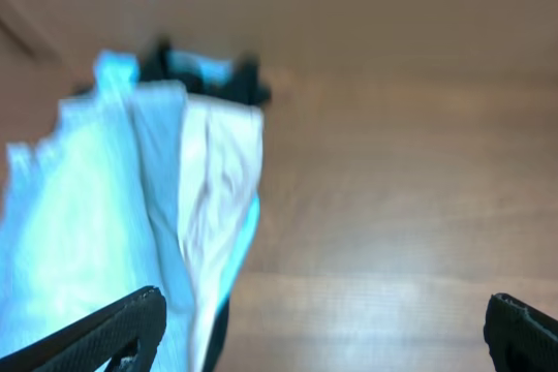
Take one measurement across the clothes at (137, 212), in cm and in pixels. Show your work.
True size ≈ 33.9 cm
Edge pixels: (4, 201), (258, 223)
Size in pixels = sqrt((258 - 4)^2 + (223 - 201)^2) = 255 px
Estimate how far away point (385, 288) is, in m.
0.435
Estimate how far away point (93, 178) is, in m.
0.418
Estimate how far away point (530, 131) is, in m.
0.575
